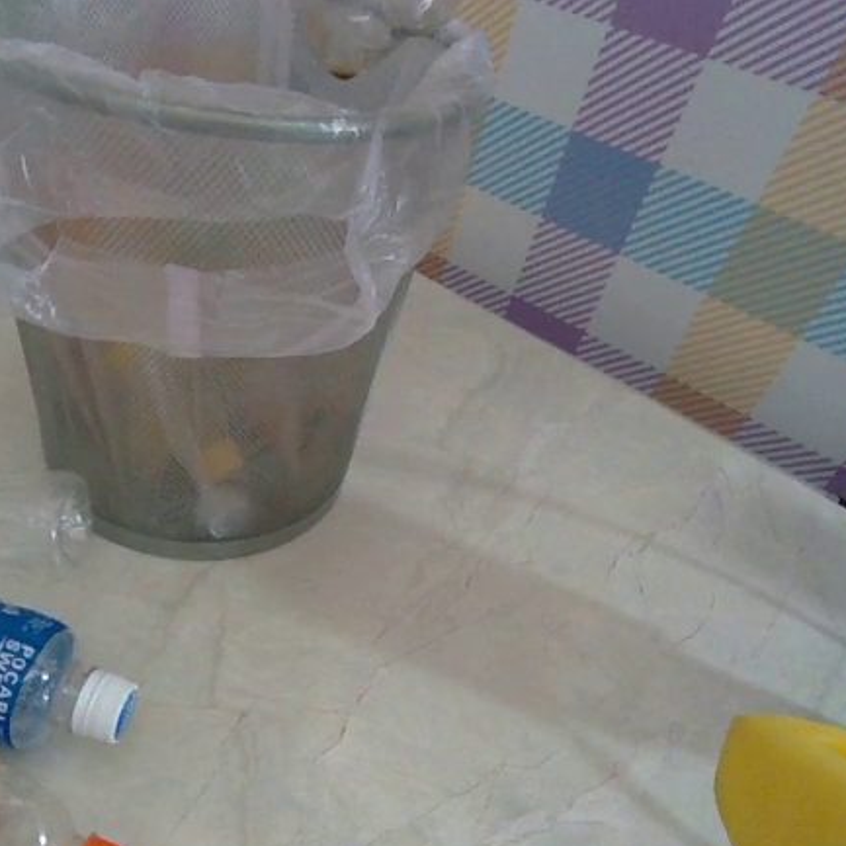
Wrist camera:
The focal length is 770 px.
Hand placement for shoving the blue-labelled bottle at pixel (2, 673) toward the gripper: right or left side of it, from the camera's view? Left.
Suppose the planner mirrors the frame horizontally. Which side, left or right, holds the blue-labelled bottle at pixel (2, 673)? Right.
